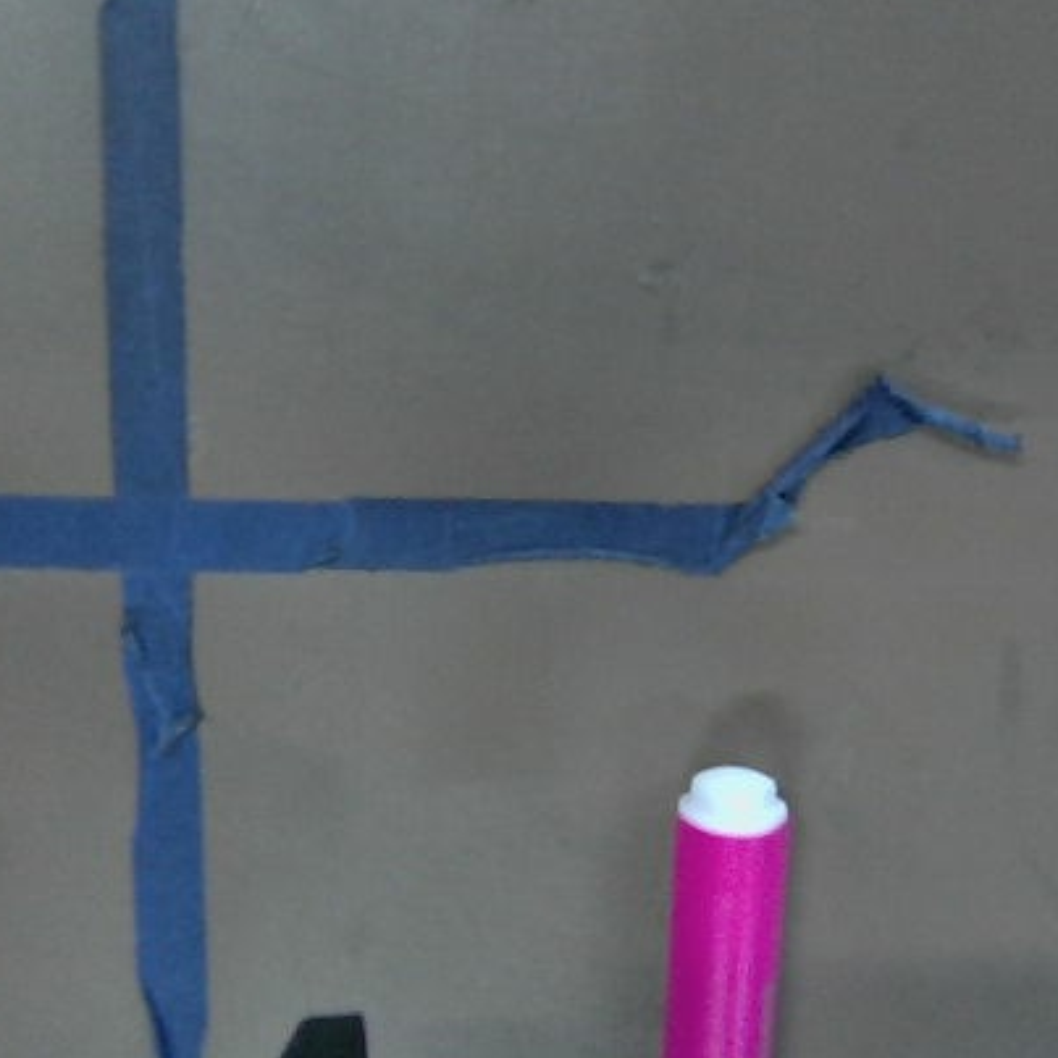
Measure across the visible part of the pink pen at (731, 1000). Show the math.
Physical size ≈ 1.5 cm
Endpoints: (668, 997), (773, 1003)
Size in pixels = √((773 - 668)² + (1003 - 997)²) = 105 px
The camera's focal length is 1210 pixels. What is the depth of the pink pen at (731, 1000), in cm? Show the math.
Distance from the camera = focal length × physical size / size in pixels = 1210 × 1.5 / 105 = 17.3 cm
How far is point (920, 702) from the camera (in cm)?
17.5
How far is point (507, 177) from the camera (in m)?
0.16
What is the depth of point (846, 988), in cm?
18.2
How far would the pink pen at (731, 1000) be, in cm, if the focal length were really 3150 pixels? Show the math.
Distance from the camera = focal length × physical size / size in pixels = 3150 × 1.5 / 105 = 45.0 cm
